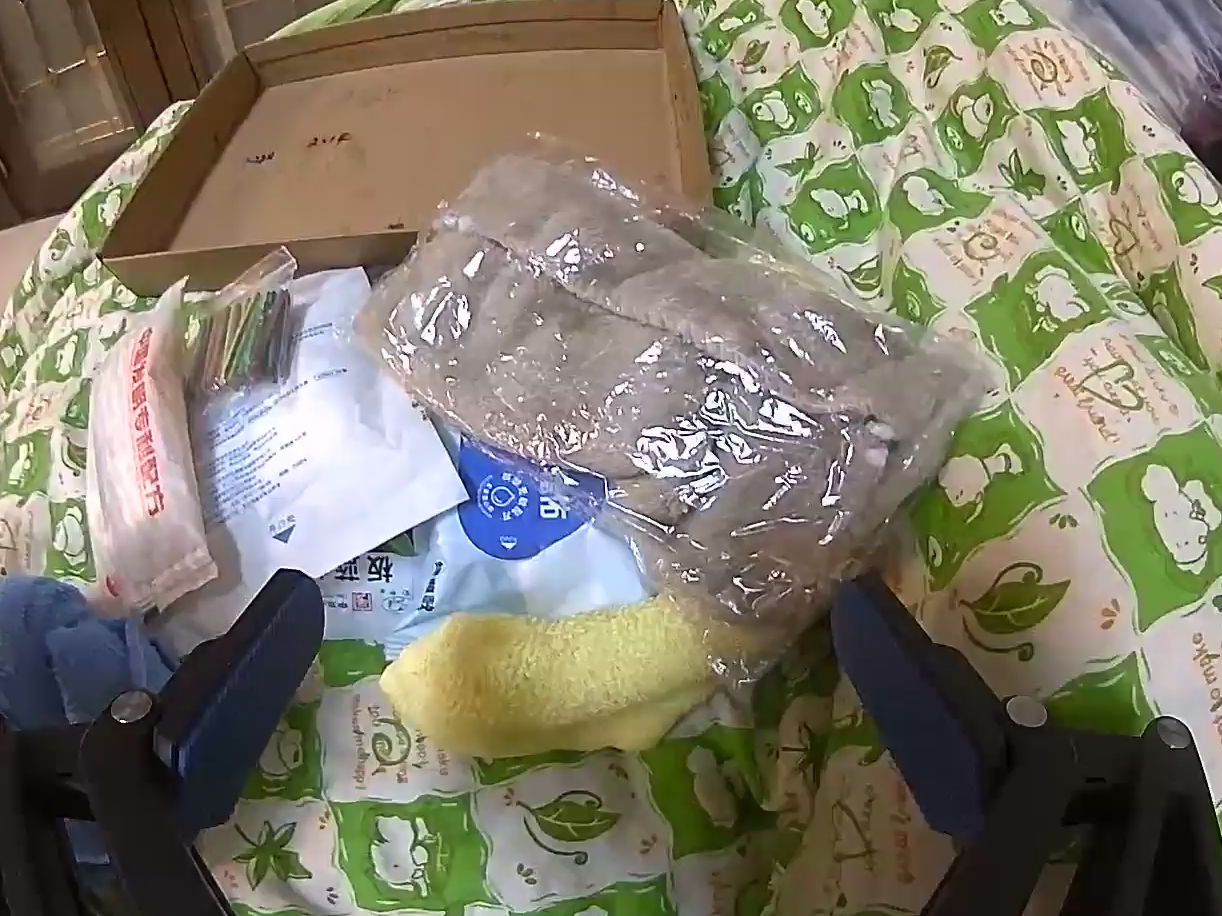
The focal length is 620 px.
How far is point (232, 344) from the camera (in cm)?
20.4
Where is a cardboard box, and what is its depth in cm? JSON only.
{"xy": [325, 144], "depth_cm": 31.4}
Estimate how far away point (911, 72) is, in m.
0.227
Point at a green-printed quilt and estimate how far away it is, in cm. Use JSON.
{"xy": [531, 894], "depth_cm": 12.9}
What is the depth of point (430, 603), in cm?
17.2
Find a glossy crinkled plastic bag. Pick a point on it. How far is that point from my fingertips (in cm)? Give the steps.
Where the fingertips would meet: at (579, 584), depth ≈ 12.9 cm
Glossy crinkled plastic bag: at (753, 420), depth ≈ 15.2 cm
Ahead = object depth - fingertip depth = 15.2 - 12.9 = 2.3 cm
Right of the fingertips ≈ 4.4 cm
Down from the fingertips ≈ -3.5 cm
Total distance = √(ahead² + right² + down²) = √(2.3² + 4.4² + (-3.5)²) = 6.1 cm
